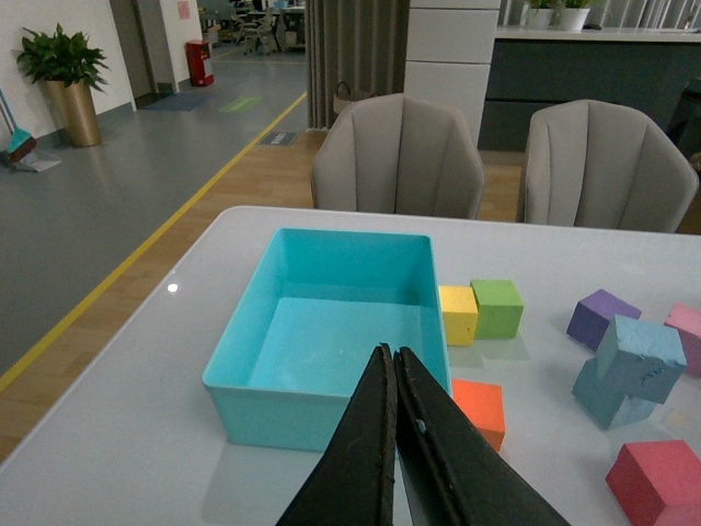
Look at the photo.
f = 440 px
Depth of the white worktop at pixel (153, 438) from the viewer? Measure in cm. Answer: 47 cm, roughly.
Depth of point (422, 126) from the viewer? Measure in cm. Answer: 112 cm, roughly.
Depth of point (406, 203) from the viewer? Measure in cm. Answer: 120 cm, roughly.
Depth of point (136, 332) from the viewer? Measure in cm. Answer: 62 cm, roughly.
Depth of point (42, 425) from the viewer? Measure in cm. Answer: 49 cm, roughly.
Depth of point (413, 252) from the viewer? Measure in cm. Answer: 65 cm, roughly.
